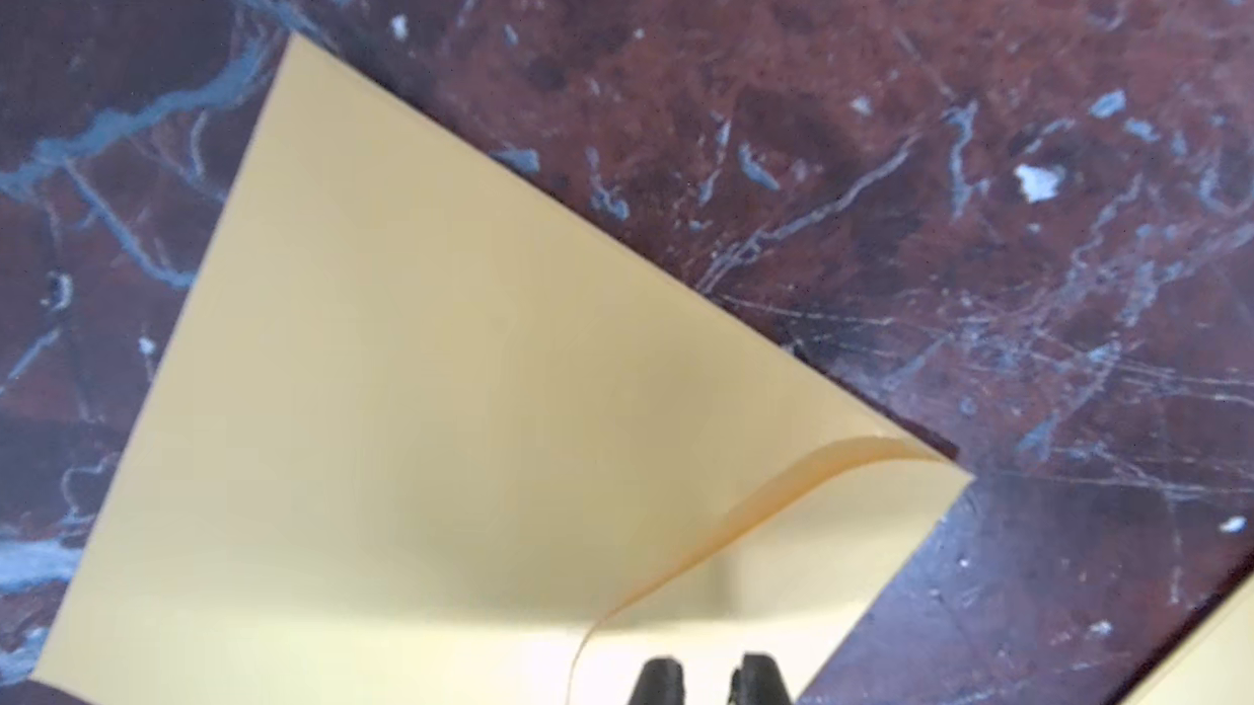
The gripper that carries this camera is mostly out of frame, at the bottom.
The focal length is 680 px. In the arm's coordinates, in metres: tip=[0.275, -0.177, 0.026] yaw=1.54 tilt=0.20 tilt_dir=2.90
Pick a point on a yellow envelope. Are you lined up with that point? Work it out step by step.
Yellow envelope: pixel (480, 472)
Going straight down, the gripper lands at: (704, 610)
Offset right in the picture ≈ -0.034 m
Offset up in the picture ≈ 0.024 m
Picture right, in the arm's axes = (cos(yaw), sin(yaw)) = (cos(1.54), sin(1.54)) = (0.031, 1.000)
Picture up, in the arm's axes = (-sin(yaw), cos(yaw)) = (-1.000, 0.031)
Move = offset right × picture right + offset up × picture up = -0.034 × (0.031, 1.000) + 0.024 × (-1.000, 0.031) = (-0.025, -0.033) m
New position = tip + move = (0.275, -0.177) + (-0.025, -0.033) = (0.250, -0.210) m
Length of the move = √((-0.025)² + (-0.033)²) = 0.041 m
Lined up (within 0.02 m)? 0.041 ≥ 0.02, so no
